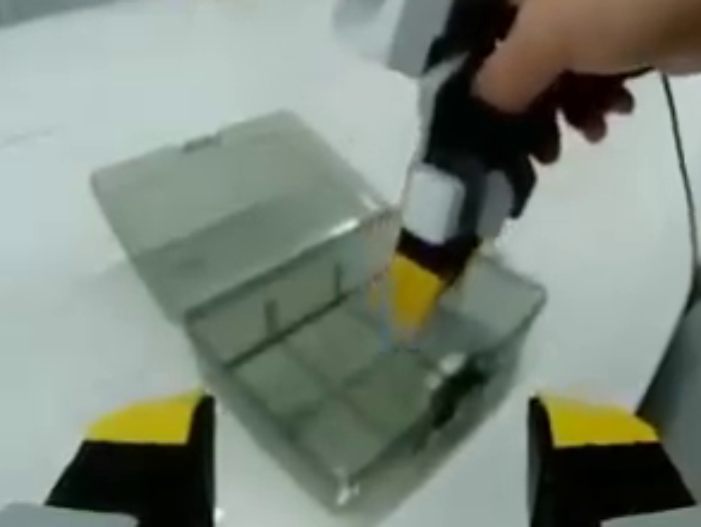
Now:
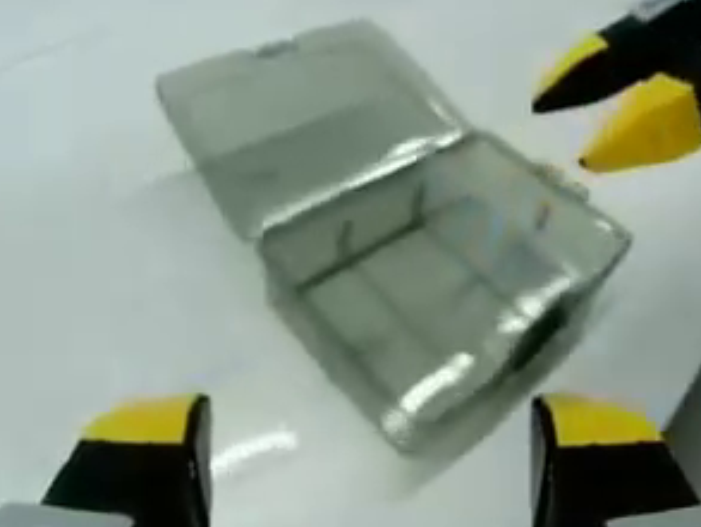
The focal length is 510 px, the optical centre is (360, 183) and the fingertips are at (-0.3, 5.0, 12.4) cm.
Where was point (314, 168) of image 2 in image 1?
[240, 255]
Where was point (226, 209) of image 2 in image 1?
[157, 296]
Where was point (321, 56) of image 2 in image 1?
[243, 148]
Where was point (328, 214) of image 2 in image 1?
[254, 291]
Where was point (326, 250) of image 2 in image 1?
[254, 328]
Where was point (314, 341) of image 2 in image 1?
[244, 414]
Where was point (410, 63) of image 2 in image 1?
[327, 151]
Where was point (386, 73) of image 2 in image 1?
[305, 162]
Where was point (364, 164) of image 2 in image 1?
[287, 246]
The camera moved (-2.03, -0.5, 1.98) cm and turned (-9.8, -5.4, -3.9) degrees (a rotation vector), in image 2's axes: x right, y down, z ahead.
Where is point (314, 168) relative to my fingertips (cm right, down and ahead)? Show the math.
In image 1: (240, 255)
Lens distortion: too large to triangulate
Depth ≈ 27.9 cm
Right of the camera = (x - centre x) · depth / focal length = (314 - 360) · 27.9 / 510 = -2.5 cm
Down from the camera = (y - centre y) · depth / focal length = (168 - 183) · 27.9 / 510 = -0.8 cm
From the fingertips = (right, down, depth) - fingertips = (-2.5, -0.8, 27.9) - (-0.3, 5.0, 12.4) = (-2.2, -5.8, 15.5) cm
If I closed now, would that point be between the fingertips? no
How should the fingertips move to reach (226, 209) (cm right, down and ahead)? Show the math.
In image 1: (157, 296)
Lens distortion: too large to triangulate
Depth ≈ 24.3 cm
Right of the camera ≈ -6.6 cm
Down from the camera ≈ 1.3 cm
From the fingertips = (right, down, depth) - fingertips = (-6.6, 1.3, 24.3) - (-0.3, 5.0, 12.4) = (-6.3, -3.7, 11.9) cm
If I closed now, would that point be between the fingertips? no
